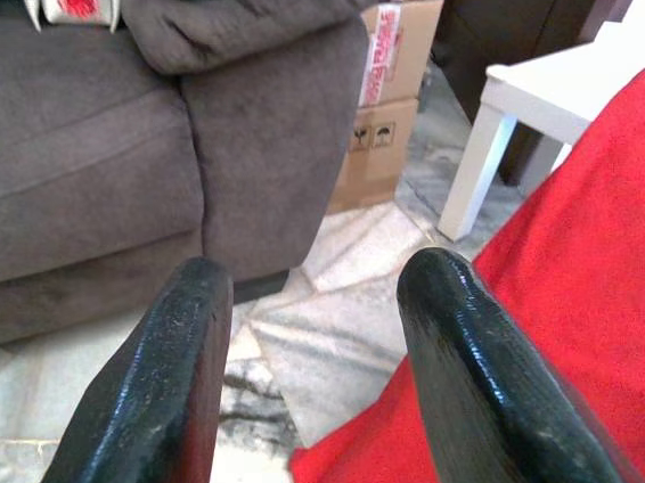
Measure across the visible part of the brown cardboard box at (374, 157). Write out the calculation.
True span ≈ 23.3 cm
Opposite edges: (360, 206), (391, 103)
Span in pixels = √((391 − 360)² + (206 − 103)²) = 108 px
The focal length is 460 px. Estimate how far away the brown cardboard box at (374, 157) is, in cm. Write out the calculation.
Depth = focal length × true span ÷ span in pixels = 460 × 23.3 ÷ 108 = 99.2 cm
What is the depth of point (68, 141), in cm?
47.2
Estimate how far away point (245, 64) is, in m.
0.50
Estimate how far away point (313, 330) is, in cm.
80.3
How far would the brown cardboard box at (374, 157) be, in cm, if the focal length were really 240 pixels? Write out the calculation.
Depth = focal length × true span ÷ span in pixels = 240 × 23.3 ÷ 108 = 51.8 cm
